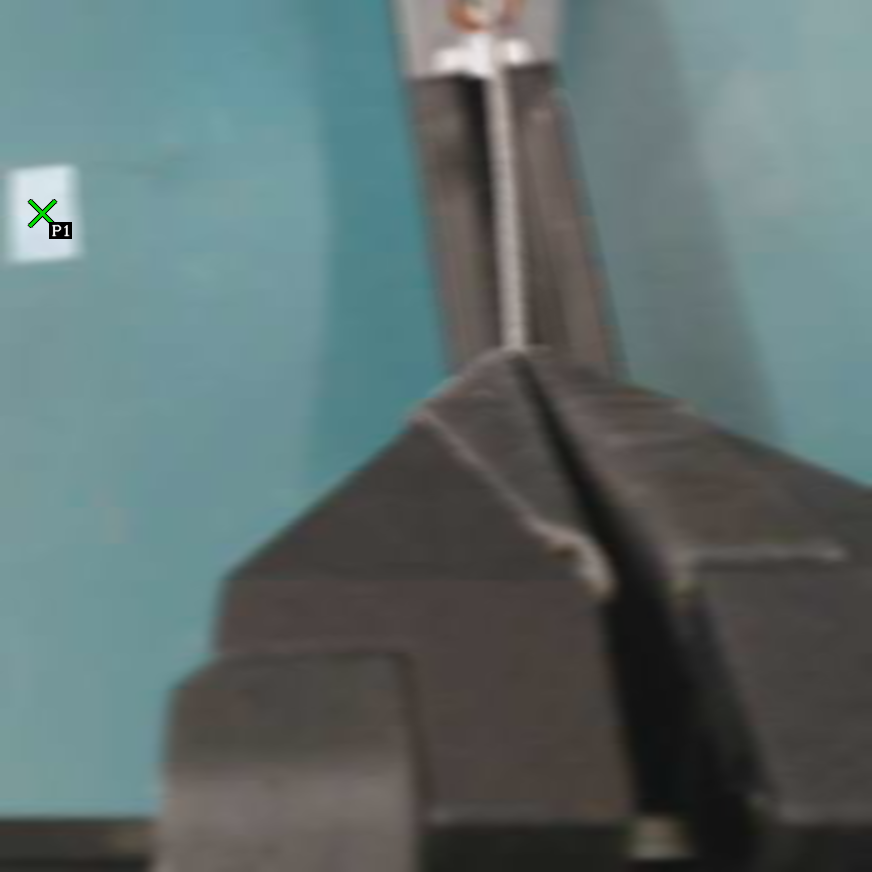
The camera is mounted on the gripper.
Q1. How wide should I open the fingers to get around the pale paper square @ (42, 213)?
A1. 0.01 metres.

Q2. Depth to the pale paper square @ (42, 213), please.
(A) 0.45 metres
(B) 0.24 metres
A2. B

